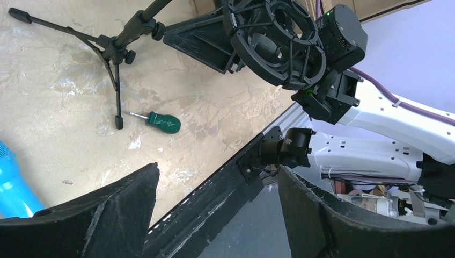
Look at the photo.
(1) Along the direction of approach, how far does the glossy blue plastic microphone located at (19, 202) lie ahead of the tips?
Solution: 3.3 cm
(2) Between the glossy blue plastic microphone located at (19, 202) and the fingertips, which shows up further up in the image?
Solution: the fingertips
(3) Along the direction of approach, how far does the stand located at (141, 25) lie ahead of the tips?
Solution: 17.9 cm
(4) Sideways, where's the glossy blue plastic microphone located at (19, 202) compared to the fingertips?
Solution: 23.5 cm left
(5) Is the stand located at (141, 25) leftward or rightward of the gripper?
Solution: left
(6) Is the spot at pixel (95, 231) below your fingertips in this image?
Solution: yes
